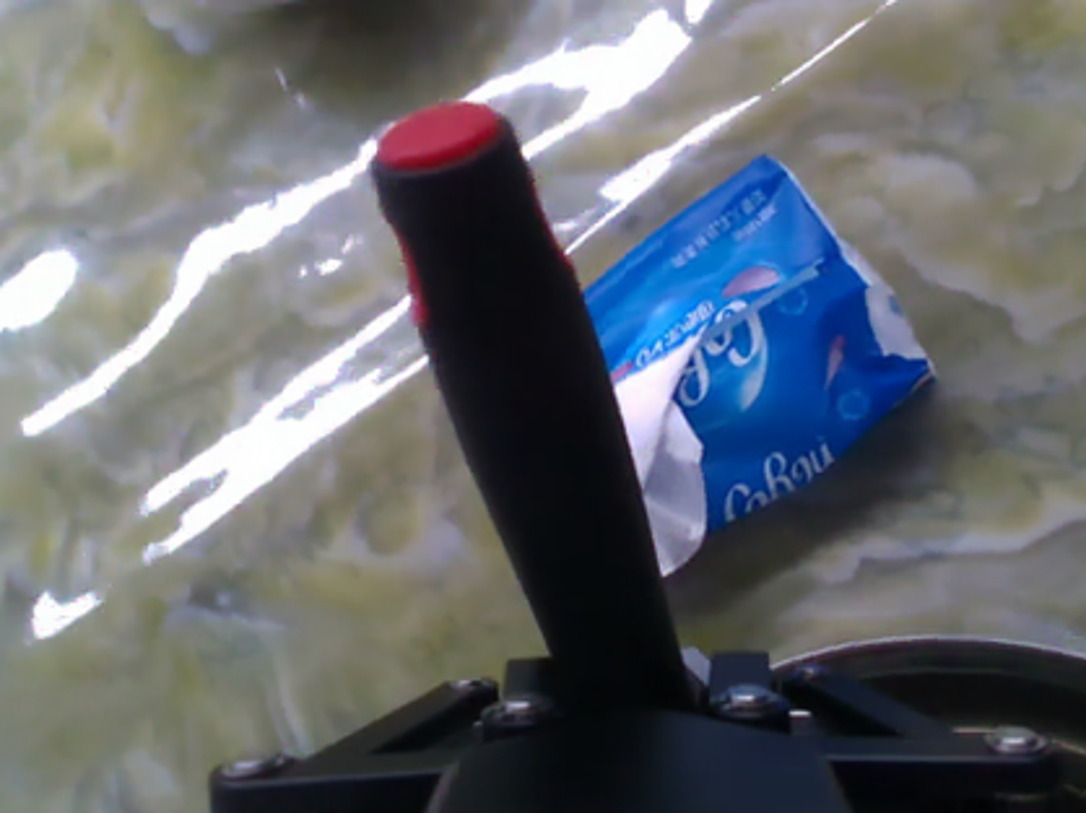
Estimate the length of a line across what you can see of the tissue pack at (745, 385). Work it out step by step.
Physical size: about 10.6 cm
Opposite edges: (647, 240), (809, 479)
Size in pixels = sqrt((809 - 647)^2 + (479 - 240)^2) = 289 px
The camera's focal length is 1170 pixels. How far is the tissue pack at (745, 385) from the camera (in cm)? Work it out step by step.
Distance = focal length * physical size / size in pixels = 1170 * 10.6 / 289 = 42.9 cm
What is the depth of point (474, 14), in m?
0.52
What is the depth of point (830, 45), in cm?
46.7
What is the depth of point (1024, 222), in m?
0.43
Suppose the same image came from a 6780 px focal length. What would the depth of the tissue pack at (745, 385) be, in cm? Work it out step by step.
Distance = focal length * physical size / size in pixels = 6780 * 10.6 / 289 = 248.7 cm
